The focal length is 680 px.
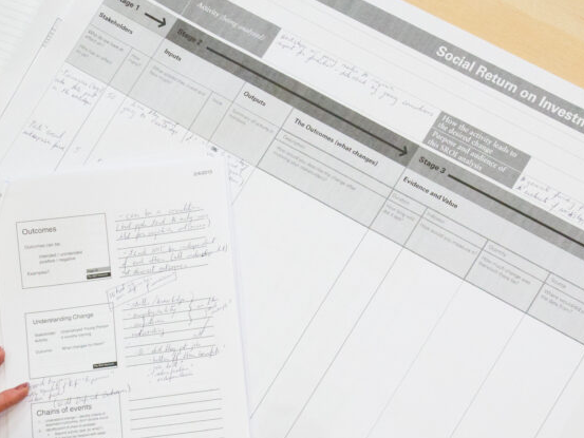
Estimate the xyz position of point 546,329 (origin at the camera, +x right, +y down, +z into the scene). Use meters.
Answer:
(0.27, 0.12, 0.71)

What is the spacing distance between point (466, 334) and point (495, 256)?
0.09m

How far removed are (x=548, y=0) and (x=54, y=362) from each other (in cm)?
67

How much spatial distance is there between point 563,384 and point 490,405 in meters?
0.08

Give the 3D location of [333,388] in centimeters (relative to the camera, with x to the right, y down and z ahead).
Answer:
(4, 18, 71)

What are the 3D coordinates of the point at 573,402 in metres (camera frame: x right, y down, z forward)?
(0.30, 0.19, 0.70)

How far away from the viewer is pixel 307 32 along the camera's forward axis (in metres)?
0.78

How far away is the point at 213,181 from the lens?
755 mm

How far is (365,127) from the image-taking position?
29.9 inches

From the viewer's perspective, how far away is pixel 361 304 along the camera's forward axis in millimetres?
724

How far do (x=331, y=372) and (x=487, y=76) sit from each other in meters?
0.37

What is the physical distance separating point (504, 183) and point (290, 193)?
0.23 m

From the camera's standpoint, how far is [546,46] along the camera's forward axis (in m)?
0.76

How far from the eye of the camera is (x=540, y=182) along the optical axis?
0.74 m

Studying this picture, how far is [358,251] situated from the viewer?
2.41 ft

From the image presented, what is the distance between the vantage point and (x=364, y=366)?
71cm

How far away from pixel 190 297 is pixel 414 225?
0.84 feet

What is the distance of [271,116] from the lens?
770mm
